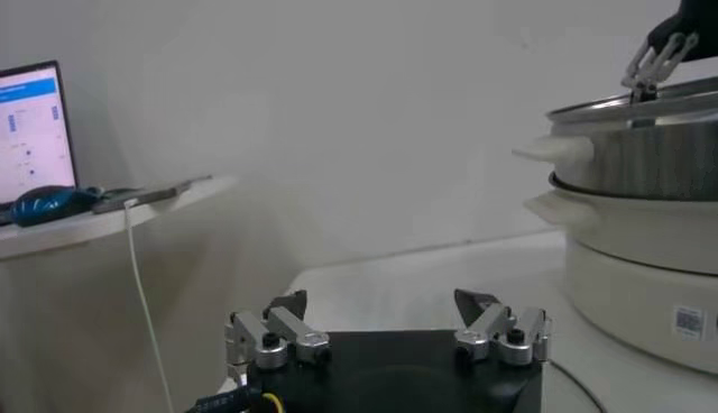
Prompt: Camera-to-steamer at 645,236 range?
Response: Roughly 0.281 meters.

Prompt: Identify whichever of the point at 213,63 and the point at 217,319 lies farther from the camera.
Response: The point at 217,319.

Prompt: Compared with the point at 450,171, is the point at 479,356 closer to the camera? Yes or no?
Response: Yes.

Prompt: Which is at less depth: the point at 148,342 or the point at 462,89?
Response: The point at 462,89.

